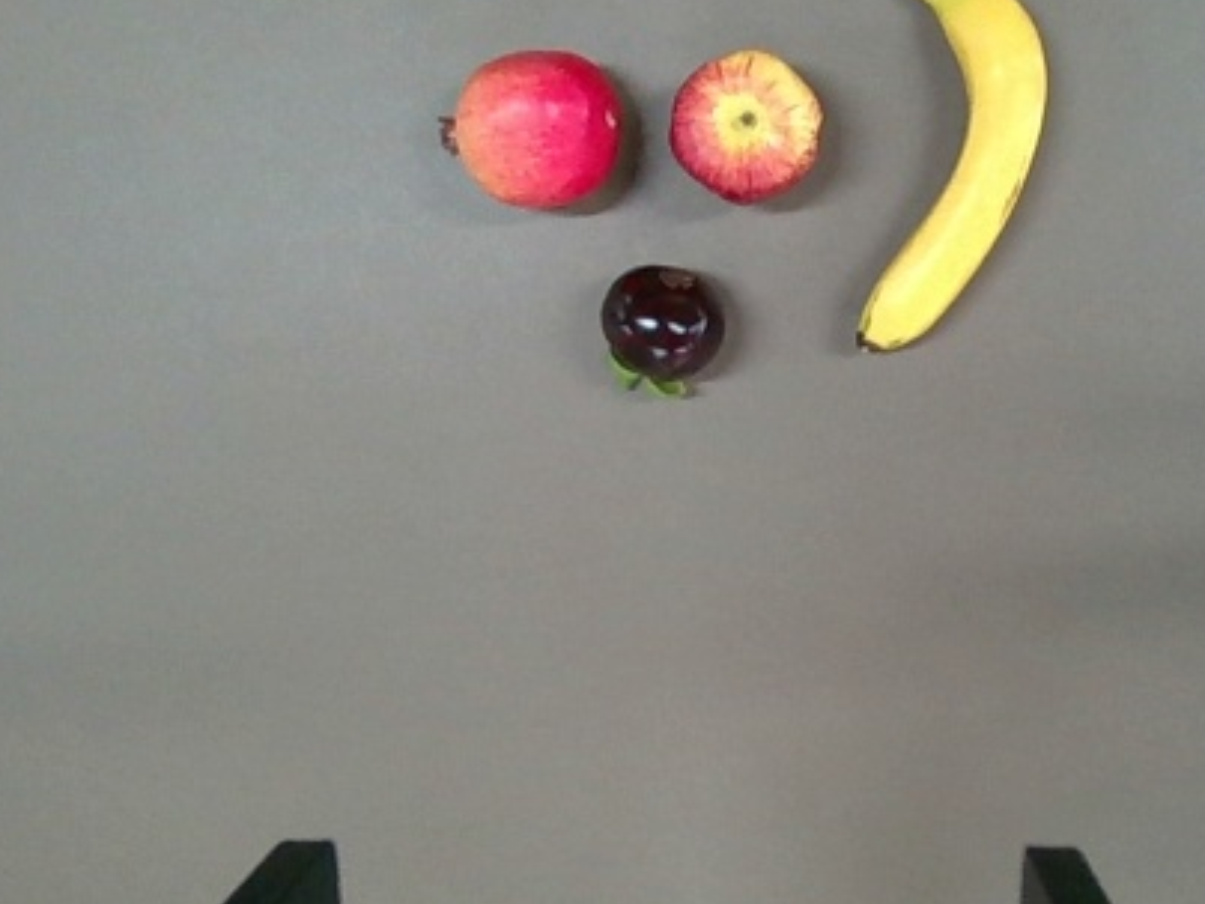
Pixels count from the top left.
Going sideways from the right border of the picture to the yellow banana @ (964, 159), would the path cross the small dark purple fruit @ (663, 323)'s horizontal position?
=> no
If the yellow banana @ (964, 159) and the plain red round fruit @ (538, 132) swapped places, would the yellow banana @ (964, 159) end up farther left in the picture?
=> yes
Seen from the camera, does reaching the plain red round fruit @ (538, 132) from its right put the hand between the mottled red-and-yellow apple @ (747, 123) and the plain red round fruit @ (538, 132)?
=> yes
